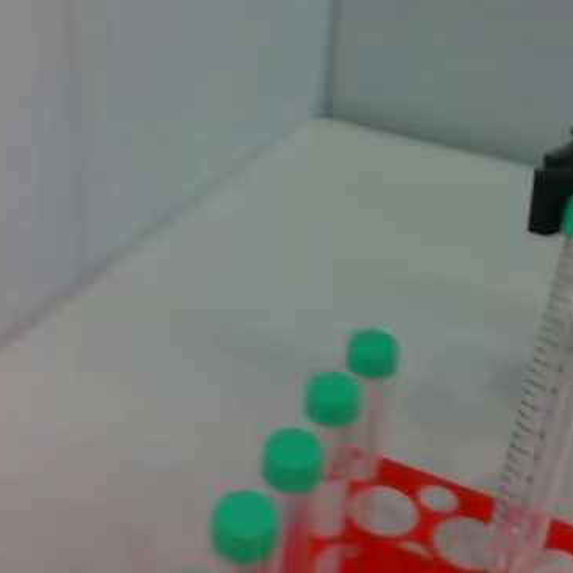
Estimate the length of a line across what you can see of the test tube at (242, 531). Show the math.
Actual size ≈ 2.0 cm
Endpoints: (212, 531), (277, 531)
Size in pixels = 277 − 212 = 65 px
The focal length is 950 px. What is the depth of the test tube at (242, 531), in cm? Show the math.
Depth = focal length × actual size / size in pixels = 950 × 2.0 / 65 = 29.2 cm
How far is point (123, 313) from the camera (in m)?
0.599
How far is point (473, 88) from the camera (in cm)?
87.5
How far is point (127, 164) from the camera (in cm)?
63.3
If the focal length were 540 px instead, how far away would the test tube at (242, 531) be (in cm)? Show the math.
Depth = focal length × actual size / size in pixels = 540 × 2.0 / 65 = 16.6 cm
